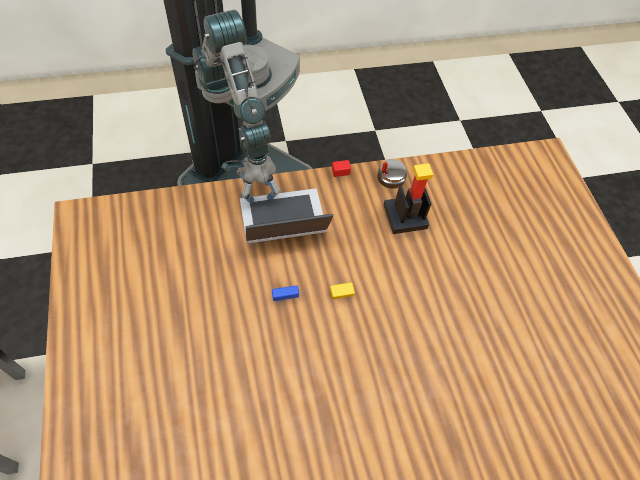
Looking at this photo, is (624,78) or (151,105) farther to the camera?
(624,78)

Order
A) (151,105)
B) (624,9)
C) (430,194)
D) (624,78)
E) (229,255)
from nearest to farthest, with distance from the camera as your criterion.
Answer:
(229,255)
(430,194)
(151,105)
(624,78)
(624,9)

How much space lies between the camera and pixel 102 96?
10.016 ft

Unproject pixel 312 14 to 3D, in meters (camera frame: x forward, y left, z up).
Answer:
(3.137, 0.043, 1.290)

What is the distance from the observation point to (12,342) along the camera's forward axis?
2.284 metres

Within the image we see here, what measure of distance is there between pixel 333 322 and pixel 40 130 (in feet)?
7.067

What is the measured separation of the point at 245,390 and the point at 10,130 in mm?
2228

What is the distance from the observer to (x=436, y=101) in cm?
317.4

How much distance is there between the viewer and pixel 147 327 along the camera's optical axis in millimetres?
1571

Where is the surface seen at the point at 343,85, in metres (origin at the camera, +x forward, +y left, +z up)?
(3.203, -0.137, 0.903)

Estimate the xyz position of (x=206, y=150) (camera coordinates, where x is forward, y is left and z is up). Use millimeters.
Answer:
(2316, 480, 378)

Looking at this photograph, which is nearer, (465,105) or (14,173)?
(14,173)

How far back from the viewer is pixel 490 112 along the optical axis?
315.1 centimetres

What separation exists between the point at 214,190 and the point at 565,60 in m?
2.648

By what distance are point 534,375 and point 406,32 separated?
8.111ft

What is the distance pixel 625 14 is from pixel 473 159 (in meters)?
2.516

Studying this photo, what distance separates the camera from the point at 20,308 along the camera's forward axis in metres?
2.365

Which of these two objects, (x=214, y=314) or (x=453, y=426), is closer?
(x=453, y=426)

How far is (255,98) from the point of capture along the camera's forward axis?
1510mm

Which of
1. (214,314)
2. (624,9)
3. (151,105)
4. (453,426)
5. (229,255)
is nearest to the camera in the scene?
(453,426)

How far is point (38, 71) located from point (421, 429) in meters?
2.863

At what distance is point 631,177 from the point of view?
2947 millimetres

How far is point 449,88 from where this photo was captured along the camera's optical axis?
323.8 centimetres
